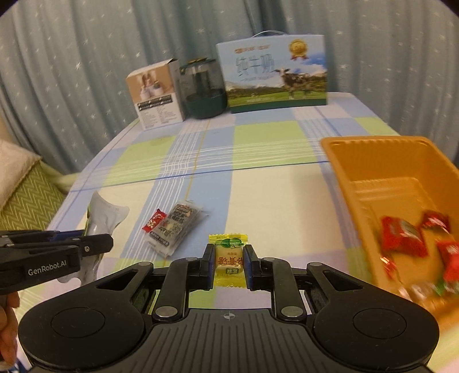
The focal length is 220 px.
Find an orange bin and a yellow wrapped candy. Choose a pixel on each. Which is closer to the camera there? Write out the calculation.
Orange bin: at (373, 161), depth ≈ 26.5 cm
Yellow wrapped candy: at (229, 258), depth ≈ 13.3 cm
Comparison: 13.3 < 26.5
Closer: yellow wrapped candy
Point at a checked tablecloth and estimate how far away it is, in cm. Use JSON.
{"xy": [272, 195], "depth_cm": 30.3}
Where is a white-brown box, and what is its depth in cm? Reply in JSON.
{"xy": [155, 95], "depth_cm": 52.9}
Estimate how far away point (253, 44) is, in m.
0.43
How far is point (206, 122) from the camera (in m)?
0.54
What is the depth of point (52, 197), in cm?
83.2
